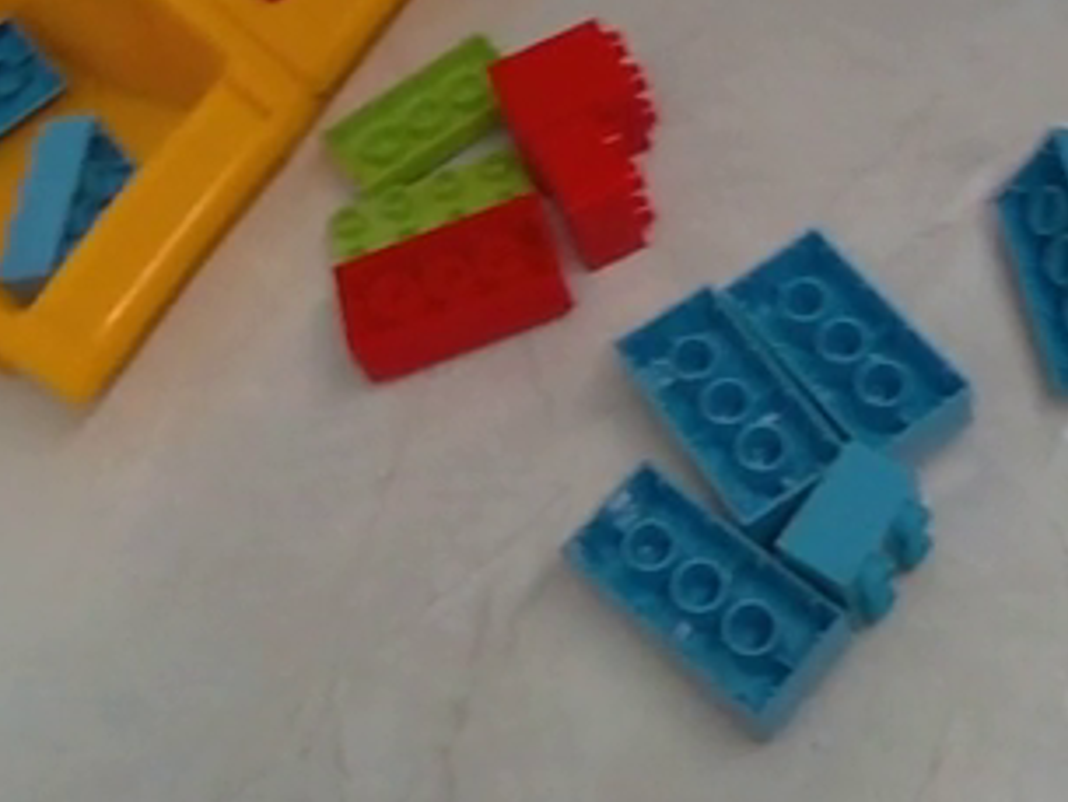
To widen the gap between the blue brick at pixel x=733, y=618 and the lime-green studded brick at pixel x=432, y=110, which way in the picture should the blue brick at pixel x=733, y=618 be slid, right or left?
Answer: right
A cursor meant for the blue brick at pixel x=733, y=618 was placed on the lime-green studded brick at pixel x=432, y=110 by mistake. Which direction, as seen in this photo, corrects it: right or left?
Answer: right
